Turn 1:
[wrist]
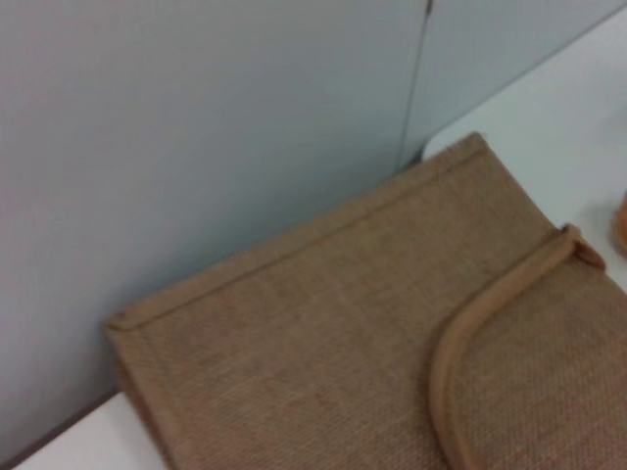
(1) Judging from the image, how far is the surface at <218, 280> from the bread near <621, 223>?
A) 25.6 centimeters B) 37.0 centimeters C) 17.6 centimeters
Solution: A
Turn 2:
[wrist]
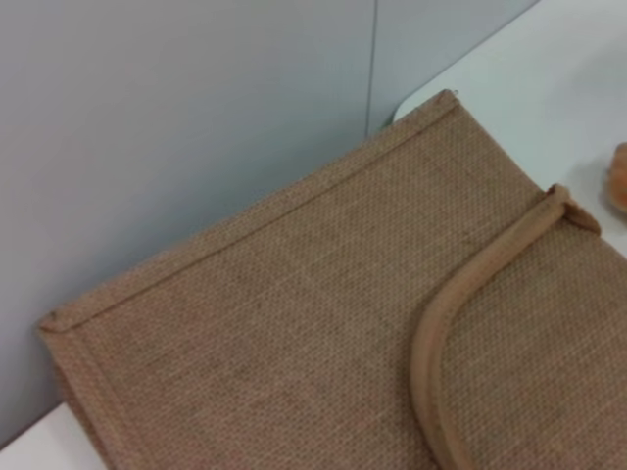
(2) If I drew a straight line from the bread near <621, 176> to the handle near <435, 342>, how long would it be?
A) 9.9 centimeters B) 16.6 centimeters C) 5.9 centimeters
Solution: B
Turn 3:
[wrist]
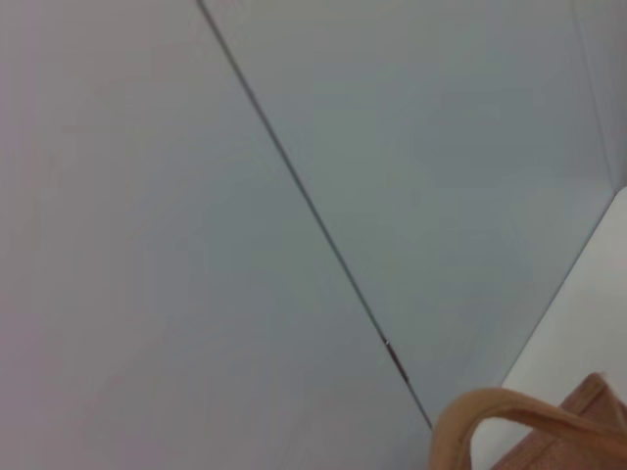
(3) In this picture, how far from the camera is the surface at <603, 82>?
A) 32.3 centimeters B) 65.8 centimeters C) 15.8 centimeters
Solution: B
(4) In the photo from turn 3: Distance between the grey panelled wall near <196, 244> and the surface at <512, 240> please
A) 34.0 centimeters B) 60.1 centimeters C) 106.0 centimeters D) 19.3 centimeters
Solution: A
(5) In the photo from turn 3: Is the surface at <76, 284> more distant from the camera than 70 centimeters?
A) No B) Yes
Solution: A
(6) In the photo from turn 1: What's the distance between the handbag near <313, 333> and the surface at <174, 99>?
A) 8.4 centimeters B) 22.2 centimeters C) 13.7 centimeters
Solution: C
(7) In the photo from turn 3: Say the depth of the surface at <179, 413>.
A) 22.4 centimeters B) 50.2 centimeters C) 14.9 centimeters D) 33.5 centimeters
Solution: D
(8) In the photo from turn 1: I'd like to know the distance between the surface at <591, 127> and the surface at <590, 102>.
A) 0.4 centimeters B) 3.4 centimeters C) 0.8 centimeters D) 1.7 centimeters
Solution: B
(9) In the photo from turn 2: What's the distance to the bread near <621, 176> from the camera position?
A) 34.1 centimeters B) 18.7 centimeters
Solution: A
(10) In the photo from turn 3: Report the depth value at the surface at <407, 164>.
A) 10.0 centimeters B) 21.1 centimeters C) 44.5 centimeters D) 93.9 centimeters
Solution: C
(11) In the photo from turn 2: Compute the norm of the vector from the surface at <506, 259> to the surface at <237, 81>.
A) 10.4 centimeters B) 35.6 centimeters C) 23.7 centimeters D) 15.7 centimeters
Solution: D
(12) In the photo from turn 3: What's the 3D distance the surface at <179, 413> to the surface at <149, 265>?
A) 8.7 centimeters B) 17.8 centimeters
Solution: A
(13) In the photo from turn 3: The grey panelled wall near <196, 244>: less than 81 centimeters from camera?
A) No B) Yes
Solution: B
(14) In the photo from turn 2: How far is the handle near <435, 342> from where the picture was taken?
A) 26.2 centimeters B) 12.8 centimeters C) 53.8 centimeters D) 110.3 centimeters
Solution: A
